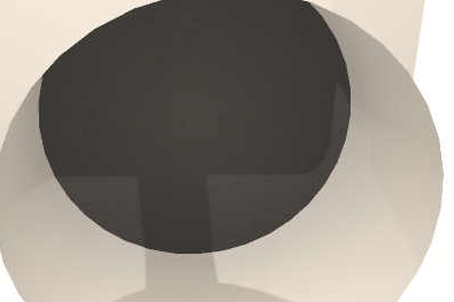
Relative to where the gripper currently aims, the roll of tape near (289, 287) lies 0.02 m right and 0.03 m down.
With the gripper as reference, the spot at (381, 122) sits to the right.
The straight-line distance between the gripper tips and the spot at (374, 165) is 0.05 m.
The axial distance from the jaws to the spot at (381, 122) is 0.04 m.
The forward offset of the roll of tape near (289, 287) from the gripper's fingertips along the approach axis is 0.03 m.
